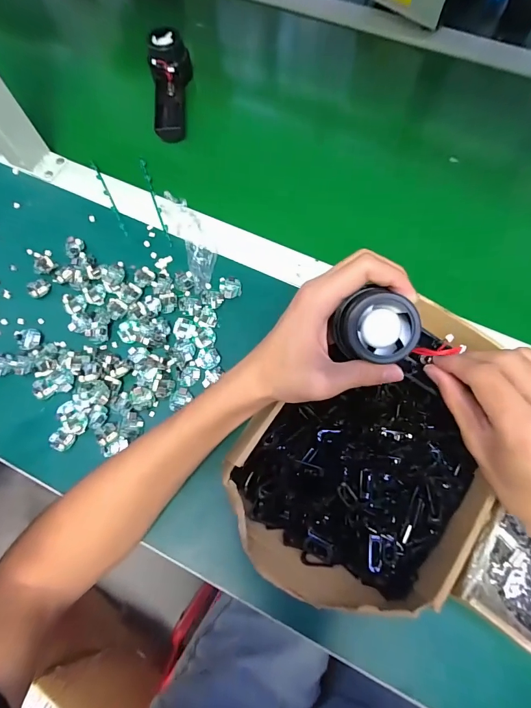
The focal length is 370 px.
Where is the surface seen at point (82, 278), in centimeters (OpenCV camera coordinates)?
(-20.8, -8.6, 41.9)

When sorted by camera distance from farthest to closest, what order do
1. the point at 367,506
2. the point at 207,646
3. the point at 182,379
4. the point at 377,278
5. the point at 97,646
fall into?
1. the point at 97,646
2. the point at 207,646
3. the point at 182,379
4. the point at 367,506
5. the point at 377,278

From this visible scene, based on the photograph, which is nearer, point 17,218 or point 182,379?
point 182,379

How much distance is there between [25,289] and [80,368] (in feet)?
0.428

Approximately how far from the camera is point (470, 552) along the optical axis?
0.265 metres

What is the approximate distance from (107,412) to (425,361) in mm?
300

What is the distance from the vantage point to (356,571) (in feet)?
0.994

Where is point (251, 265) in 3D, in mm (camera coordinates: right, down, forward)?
(-16, -101, 424)

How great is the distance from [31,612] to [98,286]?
0.304m

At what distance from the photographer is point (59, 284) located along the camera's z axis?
0.421 metres

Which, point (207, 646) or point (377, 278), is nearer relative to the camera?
point (377, 278)

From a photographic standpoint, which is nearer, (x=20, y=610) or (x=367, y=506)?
(x=20, y=610)

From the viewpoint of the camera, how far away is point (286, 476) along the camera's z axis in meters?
0.322

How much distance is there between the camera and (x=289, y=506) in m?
0.319

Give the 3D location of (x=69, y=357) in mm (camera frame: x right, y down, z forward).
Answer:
(-204, 4, 385)

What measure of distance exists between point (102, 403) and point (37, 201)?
293 millimetres

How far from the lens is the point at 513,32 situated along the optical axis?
1.844ft

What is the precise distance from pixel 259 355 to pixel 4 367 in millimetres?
293

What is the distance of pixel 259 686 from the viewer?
39.4 centimetres

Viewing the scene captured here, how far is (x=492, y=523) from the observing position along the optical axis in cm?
26.7

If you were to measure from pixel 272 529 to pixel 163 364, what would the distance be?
191 millimetres

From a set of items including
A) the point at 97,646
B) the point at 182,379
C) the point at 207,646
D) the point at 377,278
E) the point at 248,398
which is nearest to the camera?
the point at 377,278

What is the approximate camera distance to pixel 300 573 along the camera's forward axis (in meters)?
0.301
